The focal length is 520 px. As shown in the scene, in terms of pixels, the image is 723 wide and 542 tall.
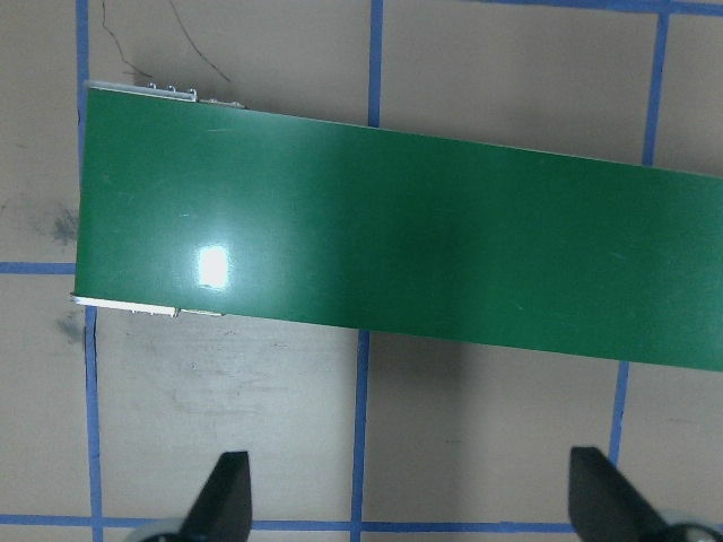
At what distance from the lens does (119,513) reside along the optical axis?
48.6cm

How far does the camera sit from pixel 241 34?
0.435 m

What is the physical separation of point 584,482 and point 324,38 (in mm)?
403

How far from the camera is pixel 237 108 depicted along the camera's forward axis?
14.85 inches

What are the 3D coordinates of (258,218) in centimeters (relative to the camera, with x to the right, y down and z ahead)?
(-8.0, -3.8, 38.7)

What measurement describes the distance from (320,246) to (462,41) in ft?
0.715

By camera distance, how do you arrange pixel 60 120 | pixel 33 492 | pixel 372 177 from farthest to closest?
pixel 33 492, pixel 60 120, pixel 372 177

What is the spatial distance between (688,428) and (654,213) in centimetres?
23.3

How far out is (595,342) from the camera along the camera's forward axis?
1.335ft

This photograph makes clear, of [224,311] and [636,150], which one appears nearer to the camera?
[224,311]

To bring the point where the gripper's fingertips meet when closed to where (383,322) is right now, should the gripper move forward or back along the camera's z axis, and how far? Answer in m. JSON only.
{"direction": "forward", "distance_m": 0.235}

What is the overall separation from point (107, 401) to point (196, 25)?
0.337m

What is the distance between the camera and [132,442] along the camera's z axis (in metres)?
0.478

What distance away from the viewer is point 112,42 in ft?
1.418

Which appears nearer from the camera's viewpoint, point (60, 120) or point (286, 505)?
point (60, 120)

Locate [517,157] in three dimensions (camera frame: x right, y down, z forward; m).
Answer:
(0.113, -0.084, 0.390)

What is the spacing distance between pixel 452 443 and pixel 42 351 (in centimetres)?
38.0

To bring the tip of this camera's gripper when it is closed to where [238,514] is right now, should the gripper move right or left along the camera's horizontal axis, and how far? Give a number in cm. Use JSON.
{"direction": "left", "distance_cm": 4.4}

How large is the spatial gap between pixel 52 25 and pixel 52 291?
0.224 meters

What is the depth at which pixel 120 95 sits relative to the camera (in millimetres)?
371

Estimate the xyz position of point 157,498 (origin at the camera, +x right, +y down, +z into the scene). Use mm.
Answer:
(-195, 213, 486)

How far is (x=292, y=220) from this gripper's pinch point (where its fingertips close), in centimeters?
25.5

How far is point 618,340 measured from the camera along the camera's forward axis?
0.408 metres

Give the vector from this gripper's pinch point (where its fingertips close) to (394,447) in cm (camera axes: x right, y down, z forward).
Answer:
(1.5, 10.7, 32.7)

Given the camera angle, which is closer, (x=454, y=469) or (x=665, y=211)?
(x=665, y=211)

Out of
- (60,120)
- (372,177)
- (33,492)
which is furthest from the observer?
(33,492)

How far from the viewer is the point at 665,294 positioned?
407 millimetres
